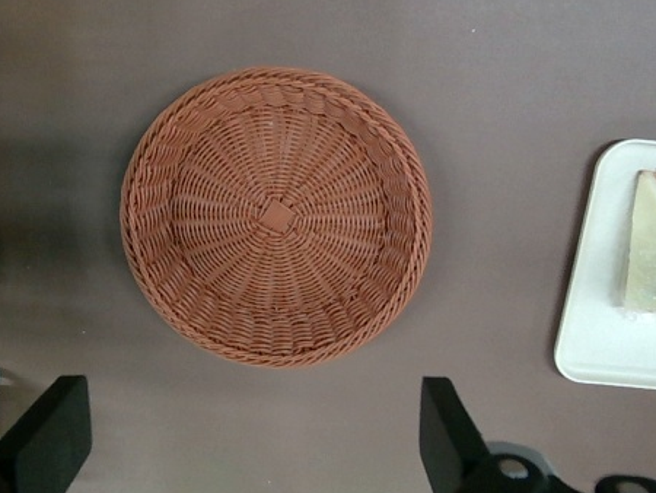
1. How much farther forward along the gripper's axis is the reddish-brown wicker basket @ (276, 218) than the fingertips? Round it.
0.41 m.
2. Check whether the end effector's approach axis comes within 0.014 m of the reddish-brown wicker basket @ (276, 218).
no
